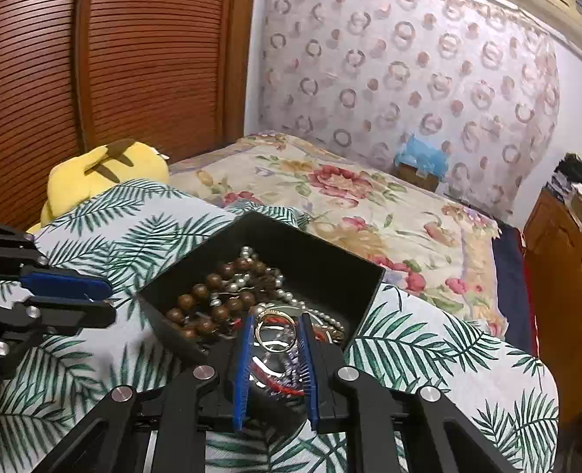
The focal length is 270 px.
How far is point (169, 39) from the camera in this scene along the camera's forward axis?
761 millimetres

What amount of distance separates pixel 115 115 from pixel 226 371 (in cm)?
100.1

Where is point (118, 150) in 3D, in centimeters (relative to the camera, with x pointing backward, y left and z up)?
(-59.3, 45.8, 24.3)

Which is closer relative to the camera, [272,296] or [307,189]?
[272,296]

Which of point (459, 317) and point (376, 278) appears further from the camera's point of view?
point (459, 317)

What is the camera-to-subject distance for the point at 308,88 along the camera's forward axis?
6.096 ft

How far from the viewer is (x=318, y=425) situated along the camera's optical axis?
5.9cm

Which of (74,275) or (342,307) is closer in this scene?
(74,275)

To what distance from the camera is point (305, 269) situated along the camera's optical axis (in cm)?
22.7

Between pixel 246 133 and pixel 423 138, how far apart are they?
149.2 centimetres

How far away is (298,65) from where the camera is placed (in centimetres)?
178.2

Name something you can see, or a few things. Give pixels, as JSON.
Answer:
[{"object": "gold ring", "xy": [277, 332]}]

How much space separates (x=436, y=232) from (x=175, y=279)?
971mm

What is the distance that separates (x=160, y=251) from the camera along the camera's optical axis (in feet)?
0.859

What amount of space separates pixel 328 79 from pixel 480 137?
116.7 centimetres

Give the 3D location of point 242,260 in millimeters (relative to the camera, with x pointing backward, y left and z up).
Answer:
(-217, 40, -19)

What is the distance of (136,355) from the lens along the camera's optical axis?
0.550ft

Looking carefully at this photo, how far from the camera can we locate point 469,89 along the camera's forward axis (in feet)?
4.323
